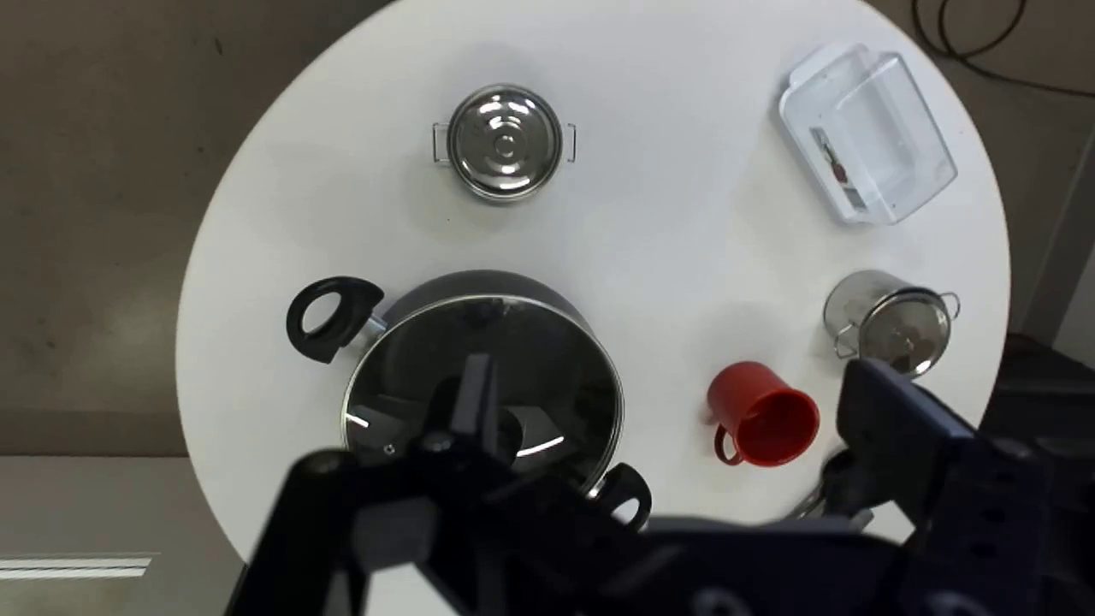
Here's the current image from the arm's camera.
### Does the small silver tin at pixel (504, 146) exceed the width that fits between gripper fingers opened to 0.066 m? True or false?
True

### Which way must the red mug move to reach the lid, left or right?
Left

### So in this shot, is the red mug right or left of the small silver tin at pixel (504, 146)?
Right

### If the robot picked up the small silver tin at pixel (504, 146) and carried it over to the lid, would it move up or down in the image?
Down

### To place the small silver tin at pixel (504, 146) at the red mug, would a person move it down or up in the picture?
Down

